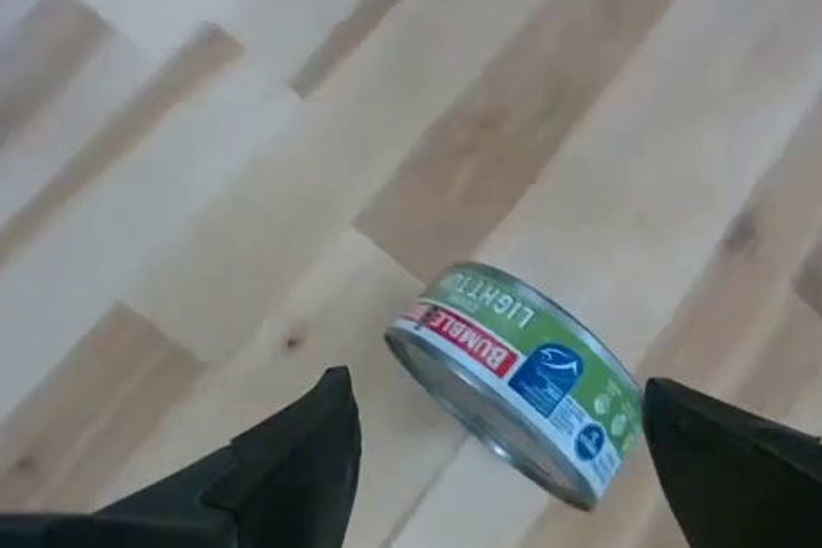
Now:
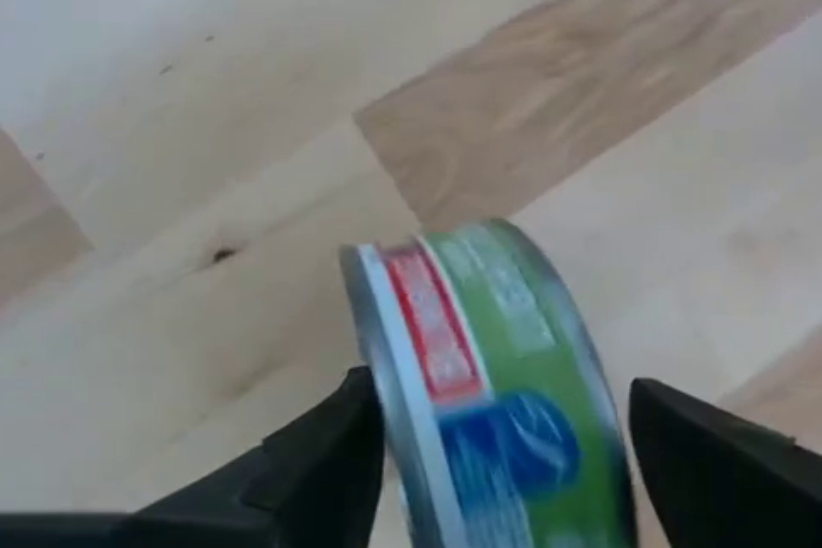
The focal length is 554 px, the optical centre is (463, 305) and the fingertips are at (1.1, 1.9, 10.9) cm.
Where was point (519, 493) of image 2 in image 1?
[565, 392]
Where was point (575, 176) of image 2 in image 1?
[509, 215]
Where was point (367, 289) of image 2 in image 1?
[427, 344]
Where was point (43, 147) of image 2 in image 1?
[155, 308]
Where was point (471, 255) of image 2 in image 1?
[469, 296]
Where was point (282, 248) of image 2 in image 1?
[331, 325]
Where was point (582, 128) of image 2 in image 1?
[503, 183]
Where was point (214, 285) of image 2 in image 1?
[294, 364]
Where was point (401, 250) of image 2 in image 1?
[428, 313]
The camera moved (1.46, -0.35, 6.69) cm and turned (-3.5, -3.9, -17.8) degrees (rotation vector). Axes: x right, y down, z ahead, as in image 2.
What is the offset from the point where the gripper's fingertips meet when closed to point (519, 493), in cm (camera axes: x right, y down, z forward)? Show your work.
In image 1: (565, 392)
Lens distortion: small
With the camera's turn undone = (565, 392) rotated by (3.5, 3.9, 17.8) degrees = (576, 392)
Parallax in y = 392 - 493 = -101 px
Pixels from centre = 392 - 305 = 87 px
Depth = (focal length · move down - pixels from centre · move ahead) / parallax = (554 · (-0.35) - 87 · 6.69) / (-101) = (-193.9 - 582.03) / (-101) = -775.93 / (-101) = 7.7 cm
Right of the camera = (x - centre x) · depth / focal length = (519 - 463) · 7.7 / 554 = 0.8 cm
Down from the camera = (y - centre y) · depth / focal length = (493 - 305) · 7.7 / 554 = 2.6 cm
Offset = (right, down, depth) - fingertips = (0.8, 2.6, 7.7) - (1.1, 1.9, 10.9) = (-0.3, 0.7, -3.2) cm
Would closing now pinch that exact spot? maybe
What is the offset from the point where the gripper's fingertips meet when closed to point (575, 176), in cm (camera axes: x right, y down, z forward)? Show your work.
In image 1: (509, 215)
Lens distortion: small
With the camera's turn undone = (509, 215) rotated by (3.5, 3.9, 17.8) degrees = (579, 204)
Parallax in y = 204 - 176 = 28 px
Pixels from centre = 204 - 305 = -101 px
Depth = (focal length · move down - pixels from centre · move ahead) / parallax = (554 · (-0.35) - (-101) · 6.69) / 28 = (-193.9 - (-675.69)) / 28 = 481.79 / 28 = 17.2 cm
Right of the camera = (x - centre x) · depth / focal length = (575 - 463) · 17.2 / 554 = 3.5 cm
Down from the camera = (y - centre y) · depth / focal length = (176 - 305) · 17.2 / 554 = -4.0 cm
Offset = (right, down, depth) - fingertips = (3.5, -4.0, 17.2) - (1.1, 1.9, 10.9) = (2.4, -5.9, 6.3) cm
Would closing now pinch that exact spot? no
